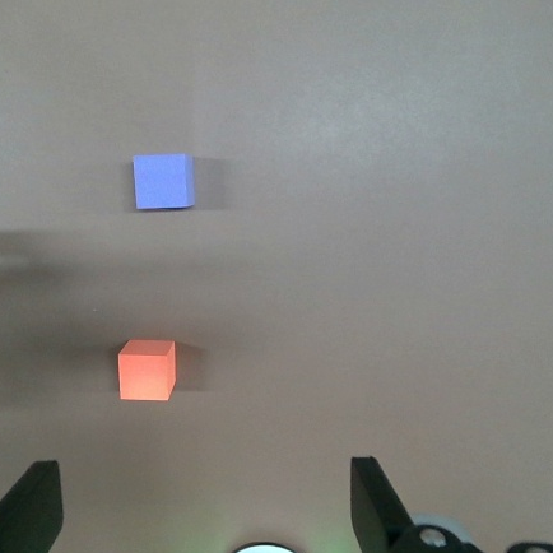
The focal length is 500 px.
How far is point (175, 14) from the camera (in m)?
0.574
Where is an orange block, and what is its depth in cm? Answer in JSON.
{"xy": [147, 361], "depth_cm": 61.8}
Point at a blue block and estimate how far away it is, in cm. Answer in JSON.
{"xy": [163, 176], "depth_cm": 56.0}
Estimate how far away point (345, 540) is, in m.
0.724
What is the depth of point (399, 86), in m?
0.578
